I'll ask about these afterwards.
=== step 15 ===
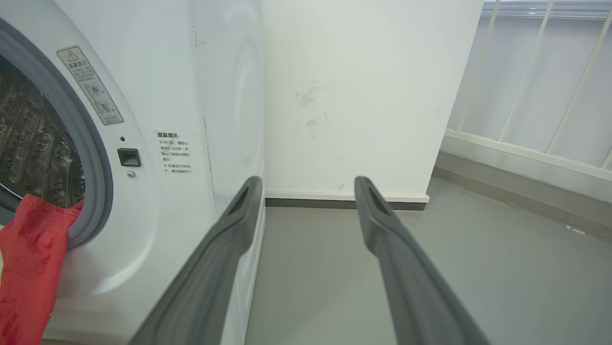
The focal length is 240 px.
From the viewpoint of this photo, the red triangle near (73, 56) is 227 millimetres away.
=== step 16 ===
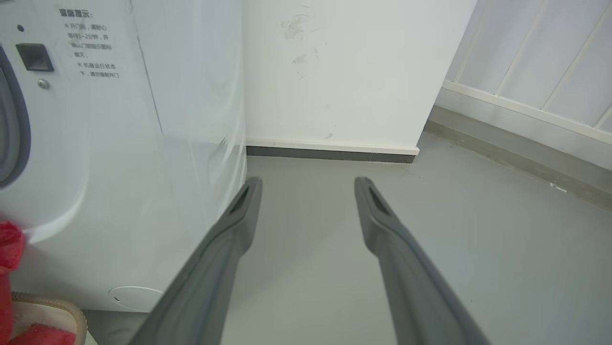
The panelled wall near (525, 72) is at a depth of 1140 millimetres.
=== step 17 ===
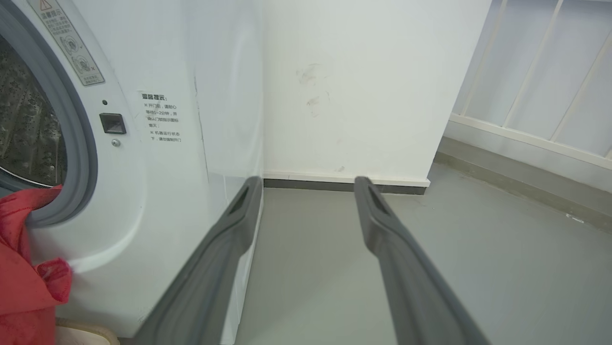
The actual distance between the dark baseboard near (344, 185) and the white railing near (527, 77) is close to 1108 millimetres.
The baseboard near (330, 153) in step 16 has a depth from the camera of 965 millimetres.
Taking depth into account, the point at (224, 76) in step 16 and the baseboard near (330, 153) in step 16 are 580 millimetres apart.
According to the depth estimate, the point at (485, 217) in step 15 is 1028 millimetres from the camera.
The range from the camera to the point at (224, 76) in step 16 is 460 millimetres.
